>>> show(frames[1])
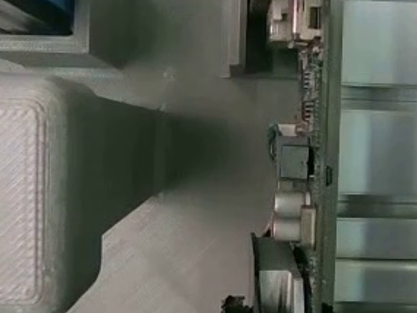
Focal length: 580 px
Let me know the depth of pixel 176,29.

About 20.4 cm.

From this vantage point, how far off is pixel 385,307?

About 21.1 cm.

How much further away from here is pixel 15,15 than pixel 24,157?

About 8.1 cm.

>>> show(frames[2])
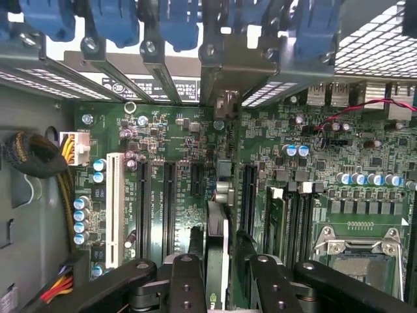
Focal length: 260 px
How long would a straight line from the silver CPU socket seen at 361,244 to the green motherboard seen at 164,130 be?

About 18.6 cm.

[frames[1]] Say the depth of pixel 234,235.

About 20.7 cm.

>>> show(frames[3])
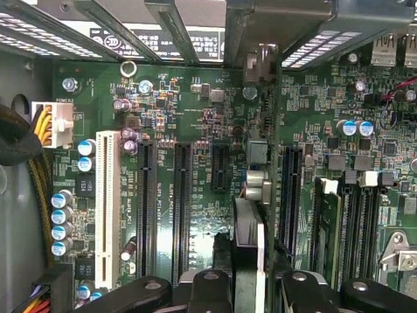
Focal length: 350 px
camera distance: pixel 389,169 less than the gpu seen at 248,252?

No.

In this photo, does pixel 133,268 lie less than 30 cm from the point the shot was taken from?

Yes.

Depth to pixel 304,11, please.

About 8.4 cm.

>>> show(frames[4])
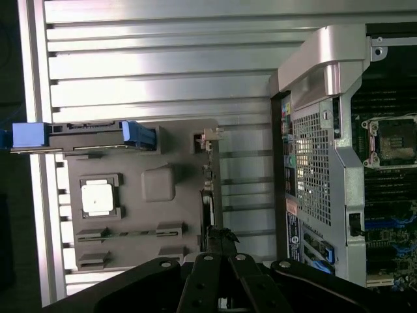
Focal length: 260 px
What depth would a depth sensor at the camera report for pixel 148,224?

About 37.4 cm.

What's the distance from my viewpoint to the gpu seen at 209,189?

About 30.4 cm.

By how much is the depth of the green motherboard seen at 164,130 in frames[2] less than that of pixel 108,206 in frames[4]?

15.8 cm.

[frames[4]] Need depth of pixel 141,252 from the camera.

About 37.2 cm.

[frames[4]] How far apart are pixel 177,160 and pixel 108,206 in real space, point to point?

About 11.6 cm.

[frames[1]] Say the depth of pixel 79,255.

About 7.0 cm.

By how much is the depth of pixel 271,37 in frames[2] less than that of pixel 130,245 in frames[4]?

28.4 cm.

